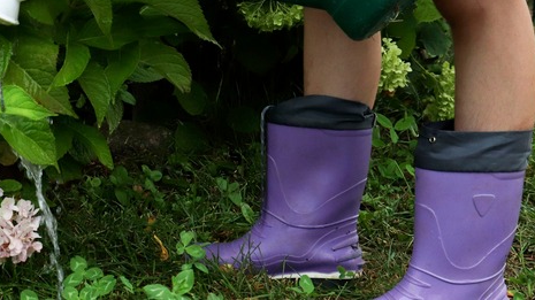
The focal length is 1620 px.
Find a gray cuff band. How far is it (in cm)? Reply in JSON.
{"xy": [472, 150], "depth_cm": 193.6}
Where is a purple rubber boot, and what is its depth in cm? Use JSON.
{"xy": [308, 192], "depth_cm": 214.5}
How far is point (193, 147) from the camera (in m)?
2.665
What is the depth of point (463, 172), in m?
1.944
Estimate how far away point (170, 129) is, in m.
2.736
